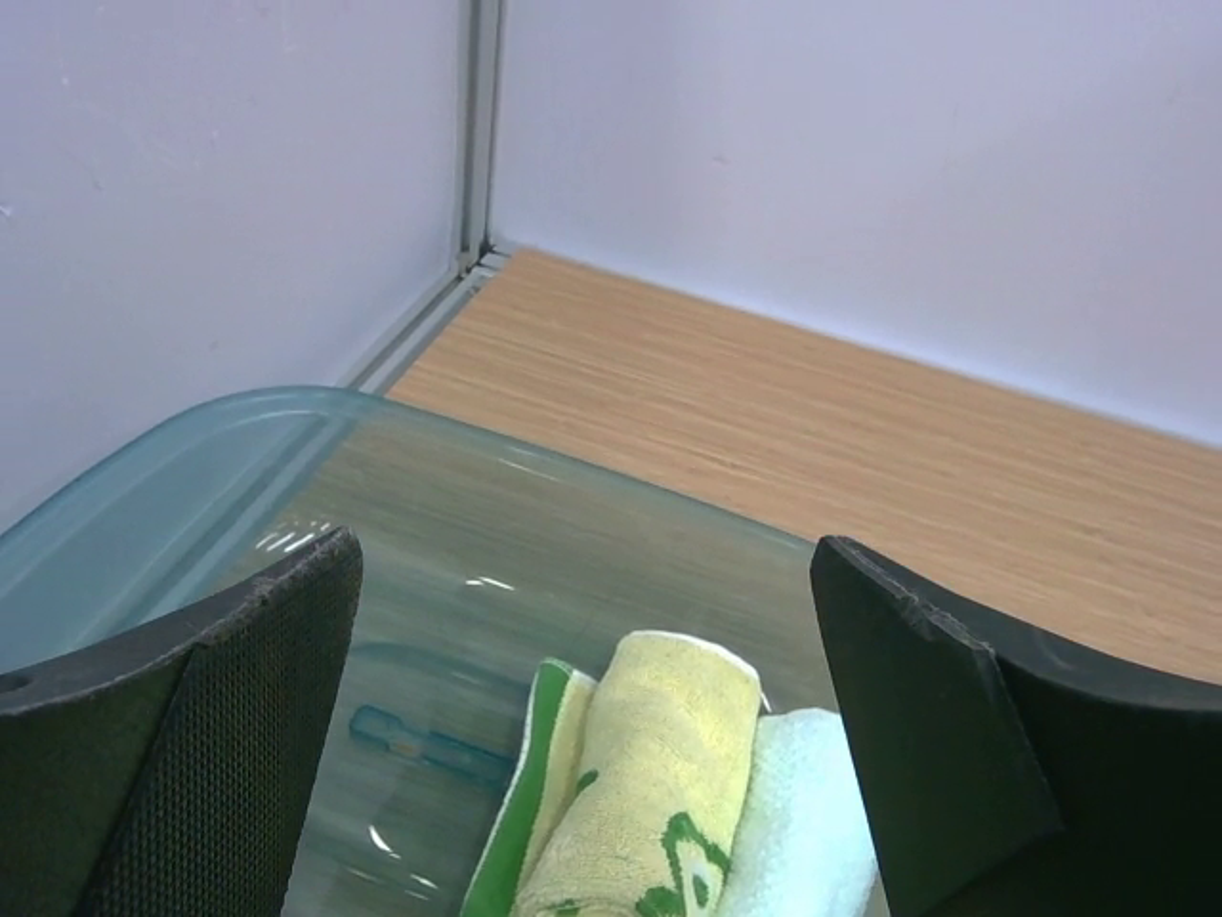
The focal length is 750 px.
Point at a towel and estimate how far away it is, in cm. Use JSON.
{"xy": [638, 849], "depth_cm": 22.4}
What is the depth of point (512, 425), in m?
0.494
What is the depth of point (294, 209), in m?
0.446
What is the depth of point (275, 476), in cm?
42.1
